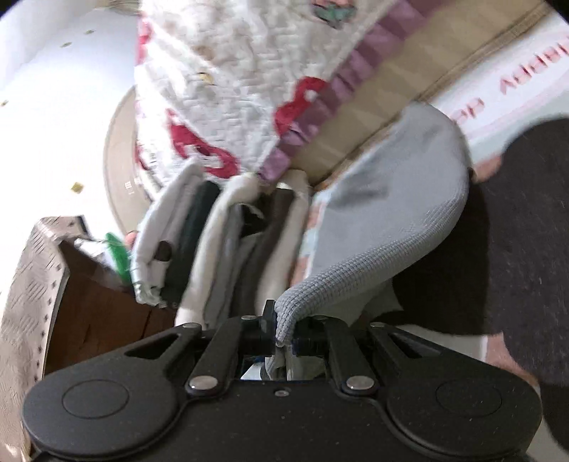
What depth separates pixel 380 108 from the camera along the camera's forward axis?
1.248 feet

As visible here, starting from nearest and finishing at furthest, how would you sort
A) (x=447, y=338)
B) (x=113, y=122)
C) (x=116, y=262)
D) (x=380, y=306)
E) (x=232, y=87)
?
(x=447, y=338) → (x=380, y=306) → (x=232, y=87) → (x=116, y=262) → (x=113, y=122)

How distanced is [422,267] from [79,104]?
2014 mm

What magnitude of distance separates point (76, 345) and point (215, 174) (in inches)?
27.36

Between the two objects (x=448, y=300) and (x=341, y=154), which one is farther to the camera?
(x=341, y=154)

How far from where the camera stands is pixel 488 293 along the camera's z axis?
0.482 feet

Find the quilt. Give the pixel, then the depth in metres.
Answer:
(227, 71), 0.392 metres

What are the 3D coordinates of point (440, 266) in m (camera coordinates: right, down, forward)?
(0.139, 0.017, 0.200)

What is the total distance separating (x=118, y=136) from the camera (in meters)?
1.250

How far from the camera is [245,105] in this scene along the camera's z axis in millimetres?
458

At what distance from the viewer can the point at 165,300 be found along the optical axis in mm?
460

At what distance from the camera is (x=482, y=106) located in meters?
0.197

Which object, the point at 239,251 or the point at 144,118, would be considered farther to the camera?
the point at 144,118

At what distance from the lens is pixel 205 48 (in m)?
0.353

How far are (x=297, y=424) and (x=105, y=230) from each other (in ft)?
5.003

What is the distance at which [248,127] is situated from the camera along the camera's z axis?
510 mm

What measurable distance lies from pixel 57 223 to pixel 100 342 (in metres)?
0.388

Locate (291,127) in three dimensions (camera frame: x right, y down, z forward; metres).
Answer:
(0.020, -0.226, 0.464)

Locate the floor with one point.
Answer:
(53, 89)
